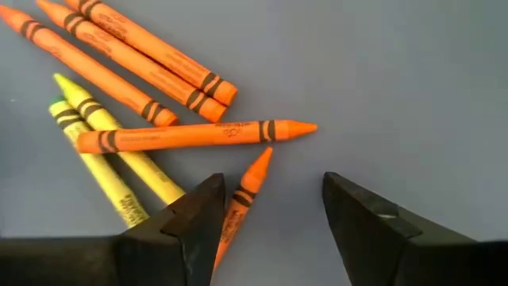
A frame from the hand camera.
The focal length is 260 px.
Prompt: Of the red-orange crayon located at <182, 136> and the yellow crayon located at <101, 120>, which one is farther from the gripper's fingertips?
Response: the yellow crayon

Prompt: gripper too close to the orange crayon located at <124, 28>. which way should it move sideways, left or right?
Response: right

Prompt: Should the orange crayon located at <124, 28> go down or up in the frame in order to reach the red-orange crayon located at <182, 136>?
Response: down

